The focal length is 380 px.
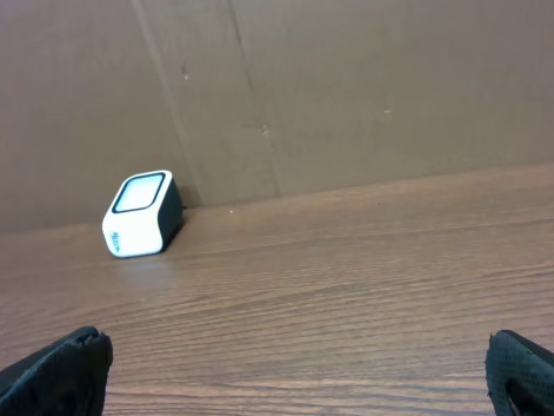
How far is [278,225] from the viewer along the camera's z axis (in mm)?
566

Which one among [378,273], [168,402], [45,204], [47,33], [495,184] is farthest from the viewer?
[45,204]

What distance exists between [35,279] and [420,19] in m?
0.672

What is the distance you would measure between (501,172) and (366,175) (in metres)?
0.201

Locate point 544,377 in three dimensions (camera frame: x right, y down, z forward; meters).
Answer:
(0.051, 0.033, 0.069)

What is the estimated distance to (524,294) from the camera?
12.79 inches

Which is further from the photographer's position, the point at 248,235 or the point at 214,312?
the point at 248,235

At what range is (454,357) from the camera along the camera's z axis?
0.945 ft

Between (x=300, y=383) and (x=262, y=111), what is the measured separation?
0.420 m

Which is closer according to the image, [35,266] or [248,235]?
[248,235]

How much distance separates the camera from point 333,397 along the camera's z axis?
286 millimetres

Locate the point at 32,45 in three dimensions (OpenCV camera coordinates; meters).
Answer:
(-0.392, -0.261, 0.640)

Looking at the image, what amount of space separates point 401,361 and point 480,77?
1.369 feet

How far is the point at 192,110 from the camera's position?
63.0 cm

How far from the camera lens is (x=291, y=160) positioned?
0.631 meters

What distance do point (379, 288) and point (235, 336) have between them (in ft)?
0.496

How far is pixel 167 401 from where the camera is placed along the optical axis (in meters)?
0.326

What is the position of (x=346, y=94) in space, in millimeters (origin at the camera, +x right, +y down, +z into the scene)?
(105, -169, 565)

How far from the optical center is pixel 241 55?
22.59 inches

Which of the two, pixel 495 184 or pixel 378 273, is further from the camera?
pixel 495 184

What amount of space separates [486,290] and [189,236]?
0.424m

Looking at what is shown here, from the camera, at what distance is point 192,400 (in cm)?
32.0

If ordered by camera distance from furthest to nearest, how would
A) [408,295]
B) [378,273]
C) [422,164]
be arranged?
[422,164], [378,273], [408,295]
